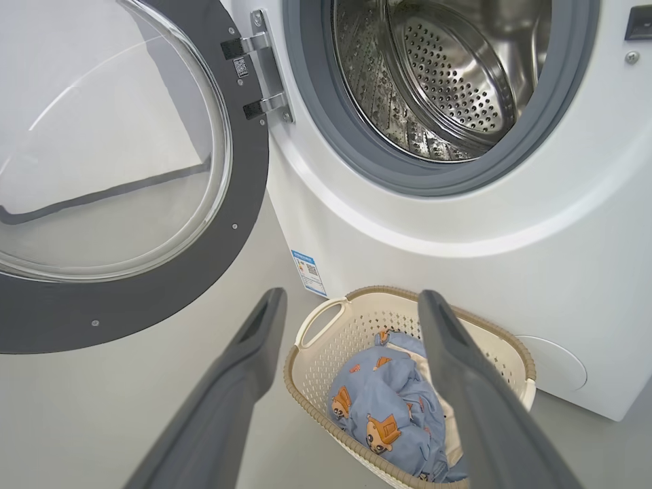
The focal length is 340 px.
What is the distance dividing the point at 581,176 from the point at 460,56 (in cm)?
39.7

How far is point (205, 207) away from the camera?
1.476ft

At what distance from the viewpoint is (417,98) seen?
24.61 inches

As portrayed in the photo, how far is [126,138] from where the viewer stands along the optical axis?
0.392 metres

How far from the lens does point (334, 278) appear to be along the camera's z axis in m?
0.645

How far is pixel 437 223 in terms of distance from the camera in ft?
1.404

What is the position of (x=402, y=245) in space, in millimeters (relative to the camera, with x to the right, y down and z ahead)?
(106, 1, 472)

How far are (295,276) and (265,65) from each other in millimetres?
494

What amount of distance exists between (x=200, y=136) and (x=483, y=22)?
49.0 cm

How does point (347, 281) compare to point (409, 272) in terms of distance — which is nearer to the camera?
point (409, 272)

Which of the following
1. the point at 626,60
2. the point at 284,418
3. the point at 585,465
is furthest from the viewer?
the point at 284,418

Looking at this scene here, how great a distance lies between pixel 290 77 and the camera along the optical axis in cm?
43.6

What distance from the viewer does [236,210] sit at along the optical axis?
18.62 inches

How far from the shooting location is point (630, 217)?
0.264m

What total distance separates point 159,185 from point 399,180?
29.9cm

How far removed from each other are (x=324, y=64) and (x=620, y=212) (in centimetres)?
35.8

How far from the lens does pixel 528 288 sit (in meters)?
0.371

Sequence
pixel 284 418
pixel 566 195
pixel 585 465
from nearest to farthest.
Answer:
1. pixel 566 195
2. pixel 585 465
3. pixel 284 418

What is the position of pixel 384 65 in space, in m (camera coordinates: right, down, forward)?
(0.097, -0.302, 0.564)

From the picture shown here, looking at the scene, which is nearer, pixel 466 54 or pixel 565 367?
pixel 565 367

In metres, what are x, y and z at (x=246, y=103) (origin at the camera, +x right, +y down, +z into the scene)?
(-0.103, -0.183, 0.443)

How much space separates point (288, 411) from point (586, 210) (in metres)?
0.487
